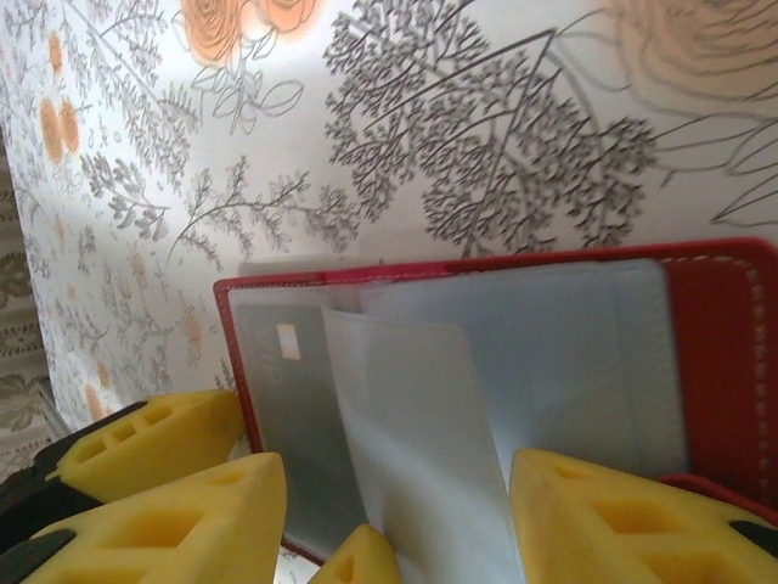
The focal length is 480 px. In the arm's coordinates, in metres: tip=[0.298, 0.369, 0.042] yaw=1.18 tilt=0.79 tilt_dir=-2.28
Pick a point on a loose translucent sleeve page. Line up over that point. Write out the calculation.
Loose translucent sleeve page: at (413, 438)
Going straight down, the gripper lands at: (444, 443)
Offset right in the image ≈ -0.007 m
Offset up in the image ≈ -0.001 m
Image right, in the arm's axes = (cos(yaw), sin(yaw)) = (cos(1.18), sin(1.18)) = (0.381, 0.925)
Image up, in the arm's axes = (-sin(yaw), cos(yaw)) = (-0.925, 0.381)
Move = offset right × image right + offset up × image up = -0.007 × (0.381, 0.925) + (-0.001) × (-0.925, 0.381) = (-0.002, -0.007) m
Target = tip + move = (0.298, 0.369) + (-0.002, -0.007) = (0.296, 0.362) m
Length of the move = √((-0.002)² + (-0.007)²) = 0.007 m
Lined up before moving (within 0.02 m)? 0.007 < 0.02, so yes
